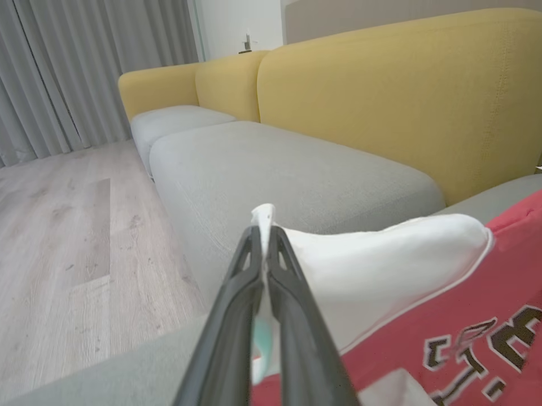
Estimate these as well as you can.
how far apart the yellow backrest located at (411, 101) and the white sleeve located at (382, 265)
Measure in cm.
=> Just about 70.8 cm.
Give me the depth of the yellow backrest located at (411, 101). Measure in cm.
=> Roughly 70.1 cm.
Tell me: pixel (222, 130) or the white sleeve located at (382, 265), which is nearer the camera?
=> The white sleeve located at (382, 265) is in front.
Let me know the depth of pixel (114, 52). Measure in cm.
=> Its depth is about 276.1 cm.
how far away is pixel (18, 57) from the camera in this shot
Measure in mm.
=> Its depth is about 2388 mm.
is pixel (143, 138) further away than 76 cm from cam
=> yes
